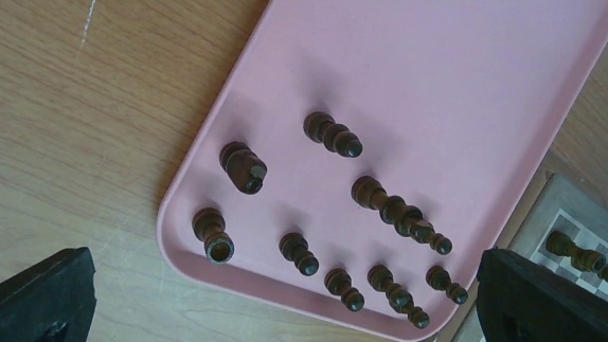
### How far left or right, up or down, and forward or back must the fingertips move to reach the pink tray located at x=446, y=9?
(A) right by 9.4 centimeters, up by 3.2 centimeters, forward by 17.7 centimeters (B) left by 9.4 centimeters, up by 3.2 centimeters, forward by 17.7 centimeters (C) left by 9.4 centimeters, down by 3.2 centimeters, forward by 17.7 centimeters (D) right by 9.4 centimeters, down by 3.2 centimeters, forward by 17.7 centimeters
A

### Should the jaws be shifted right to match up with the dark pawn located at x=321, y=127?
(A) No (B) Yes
B

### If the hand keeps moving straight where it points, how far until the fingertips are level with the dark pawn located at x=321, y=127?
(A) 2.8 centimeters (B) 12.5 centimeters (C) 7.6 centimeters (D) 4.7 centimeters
B

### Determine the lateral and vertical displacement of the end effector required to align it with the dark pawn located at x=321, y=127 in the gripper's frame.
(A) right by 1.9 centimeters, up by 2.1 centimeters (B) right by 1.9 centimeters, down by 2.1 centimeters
B

